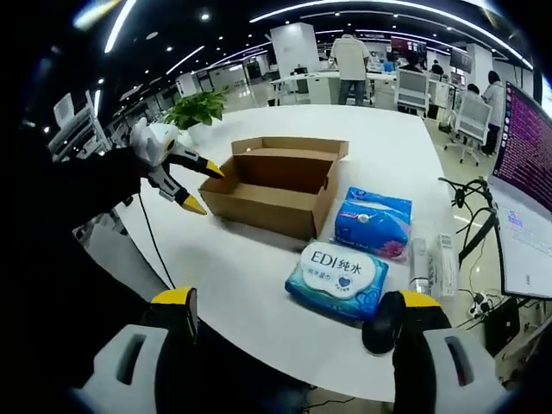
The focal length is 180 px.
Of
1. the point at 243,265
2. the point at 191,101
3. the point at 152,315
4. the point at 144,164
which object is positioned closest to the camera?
the point at 152,315

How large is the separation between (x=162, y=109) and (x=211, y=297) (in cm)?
732.1

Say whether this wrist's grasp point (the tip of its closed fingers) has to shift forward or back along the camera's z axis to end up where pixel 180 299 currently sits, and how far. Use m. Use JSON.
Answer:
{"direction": "back", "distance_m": 0.047}

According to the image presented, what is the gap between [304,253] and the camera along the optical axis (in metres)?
0.272

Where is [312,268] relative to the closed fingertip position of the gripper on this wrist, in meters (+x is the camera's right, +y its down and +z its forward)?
(0.022, 0.028, 0.122)

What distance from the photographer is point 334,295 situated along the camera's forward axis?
0.215 meters

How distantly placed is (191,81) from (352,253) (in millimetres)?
7565

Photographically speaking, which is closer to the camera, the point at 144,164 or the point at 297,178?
the point at 144,164

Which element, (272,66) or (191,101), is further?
(272,66)

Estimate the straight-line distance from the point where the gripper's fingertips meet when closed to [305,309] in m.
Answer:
0.170

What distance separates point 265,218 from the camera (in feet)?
1.162

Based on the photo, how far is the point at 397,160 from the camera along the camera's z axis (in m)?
0.478

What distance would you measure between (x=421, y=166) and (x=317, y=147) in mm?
335

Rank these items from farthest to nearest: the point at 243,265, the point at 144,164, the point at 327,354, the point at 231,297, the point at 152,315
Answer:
the point at 243,265, the point at 231,297, the point at 144,164, the point at 327,354, the point at 152,315

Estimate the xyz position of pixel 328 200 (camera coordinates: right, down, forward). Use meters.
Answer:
(0.078, -0.021, 0.363)

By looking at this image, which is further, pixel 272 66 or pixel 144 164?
pixel 272 66

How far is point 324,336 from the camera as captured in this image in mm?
224

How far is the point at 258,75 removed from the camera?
524.9 cm

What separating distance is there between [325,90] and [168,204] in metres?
3.196

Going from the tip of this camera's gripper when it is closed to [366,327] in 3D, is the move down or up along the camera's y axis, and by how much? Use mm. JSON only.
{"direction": "down", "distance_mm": 113}

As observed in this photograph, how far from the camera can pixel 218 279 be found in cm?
32.6

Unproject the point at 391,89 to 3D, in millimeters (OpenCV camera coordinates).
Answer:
(1589, -1901, 2040)

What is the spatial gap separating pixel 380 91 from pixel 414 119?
224.9 centimetres

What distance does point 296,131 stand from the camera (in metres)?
0.734

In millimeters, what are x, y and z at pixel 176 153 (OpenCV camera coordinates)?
(-217, -111, 287)

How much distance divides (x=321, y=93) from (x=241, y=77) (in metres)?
4.478

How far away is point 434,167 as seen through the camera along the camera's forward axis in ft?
1.411
